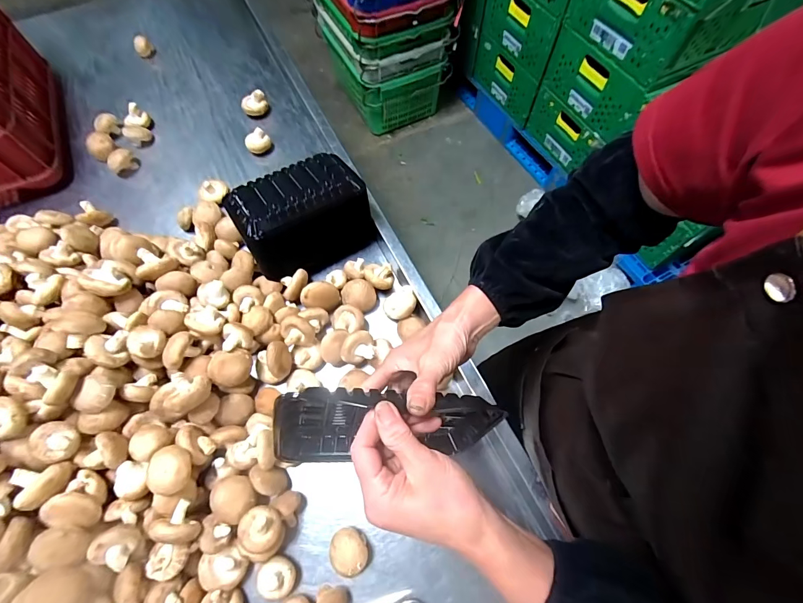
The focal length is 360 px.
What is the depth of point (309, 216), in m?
0.522
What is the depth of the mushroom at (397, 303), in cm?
56.3
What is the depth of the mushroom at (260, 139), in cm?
71.5
